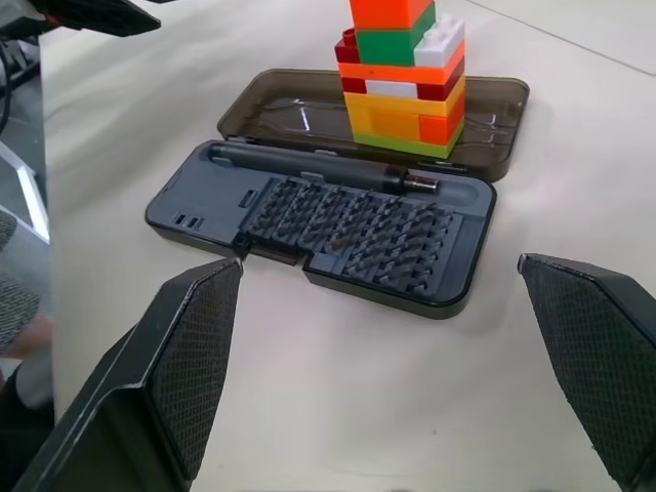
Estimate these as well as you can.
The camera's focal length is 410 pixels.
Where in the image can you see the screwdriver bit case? [337, 240]
